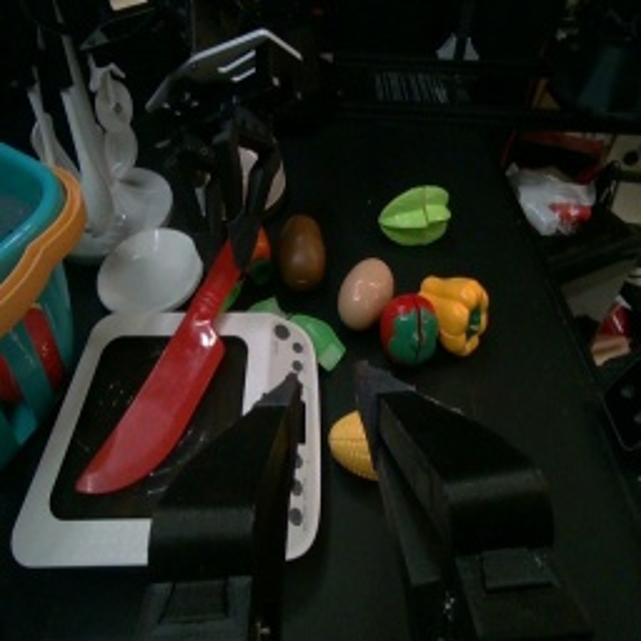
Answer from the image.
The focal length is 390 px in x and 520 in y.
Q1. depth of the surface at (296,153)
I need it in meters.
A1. roughly 0.574 m

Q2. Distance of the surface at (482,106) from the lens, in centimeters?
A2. roughly 63.4 cm

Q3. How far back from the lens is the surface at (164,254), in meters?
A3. roughly 0.427 m

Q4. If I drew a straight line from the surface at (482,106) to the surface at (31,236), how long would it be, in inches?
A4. roughly 24.9 in

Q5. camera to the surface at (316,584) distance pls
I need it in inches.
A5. roughly 10.1 in

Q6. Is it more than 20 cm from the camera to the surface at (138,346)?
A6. yes

